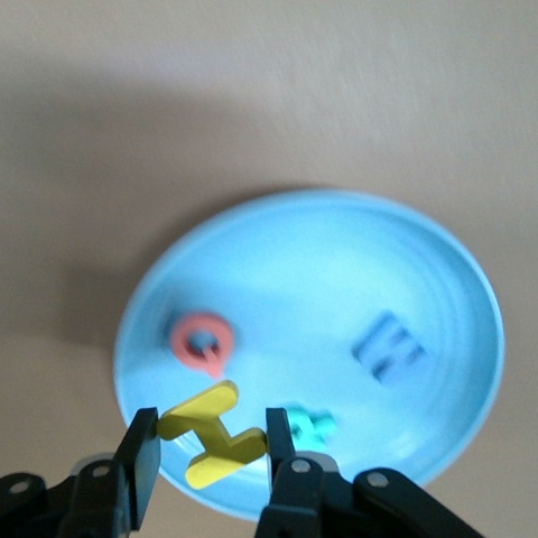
Gripper-to-blue plate near (327, 280) alignment offset, please.

Right 56 millimetres and up 47 millimetres

what's the forward distance to the blue plate near (327, 280) from the fingertips along the approach axis

64 millimetres

